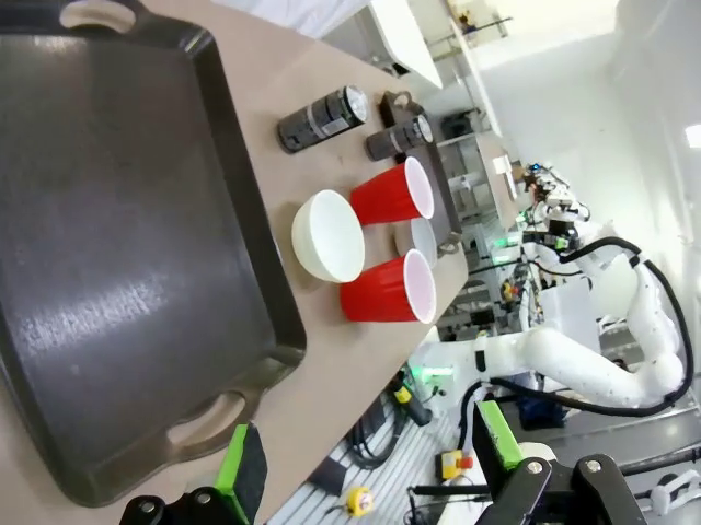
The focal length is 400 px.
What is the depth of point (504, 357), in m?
0.946
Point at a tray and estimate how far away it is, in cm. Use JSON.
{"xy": [149, 306], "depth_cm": 28.6}
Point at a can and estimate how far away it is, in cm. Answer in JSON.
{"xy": [340, 112], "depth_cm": 43.8}
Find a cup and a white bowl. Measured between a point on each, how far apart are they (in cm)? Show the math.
Cup: at (395, 290), depth ≈ 47.8 cm
White bowl: at (326, 232), depth ≈ 46.6 cm
Gap across the image ≈ 10.8 cm
Depth gap = 47.8 − 46.6 = 1.2 cm
Straight-line distance = √(gap across the image² + depth gap²) = √(10.8² + 1.2²) = 10.9 cm
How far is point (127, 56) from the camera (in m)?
0.296
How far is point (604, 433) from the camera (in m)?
3.072
